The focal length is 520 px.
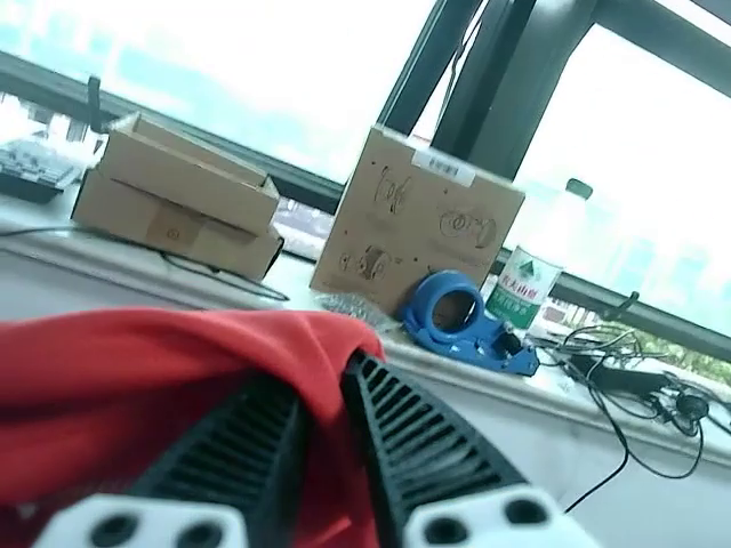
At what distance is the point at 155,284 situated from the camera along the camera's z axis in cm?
49.0

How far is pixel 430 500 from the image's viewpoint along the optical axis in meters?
0.08

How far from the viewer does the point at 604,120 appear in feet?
3.04

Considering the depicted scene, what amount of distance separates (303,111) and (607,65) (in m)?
0.53

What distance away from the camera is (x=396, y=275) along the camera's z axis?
2.100 ft

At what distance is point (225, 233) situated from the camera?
539mm

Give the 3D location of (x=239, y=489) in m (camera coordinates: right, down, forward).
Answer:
(-0.019, 0.036, 0.084)

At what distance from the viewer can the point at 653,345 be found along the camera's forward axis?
101.3 centimetres

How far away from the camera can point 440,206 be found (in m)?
0.62

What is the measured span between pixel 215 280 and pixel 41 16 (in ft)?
1.83

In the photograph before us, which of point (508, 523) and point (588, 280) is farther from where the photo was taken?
point (588, 280)

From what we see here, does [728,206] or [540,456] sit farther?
[728,206]

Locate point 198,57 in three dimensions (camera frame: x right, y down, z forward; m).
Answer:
(-0.254, -0.329, 0.824)

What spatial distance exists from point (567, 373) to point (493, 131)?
0.36 meters

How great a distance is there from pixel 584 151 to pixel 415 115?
1.132 ft

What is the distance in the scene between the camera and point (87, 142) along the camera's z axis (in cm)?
73.1

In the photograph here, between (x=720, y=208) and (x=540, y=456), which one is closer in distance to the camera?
(x=540, y=456)

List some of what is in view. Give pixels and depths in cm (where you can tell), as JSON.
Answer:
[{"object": "blue tape dispenser", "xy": [457, 315], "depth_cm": 65.7}, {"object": "bunched red shirt", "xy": [138, 377]}]
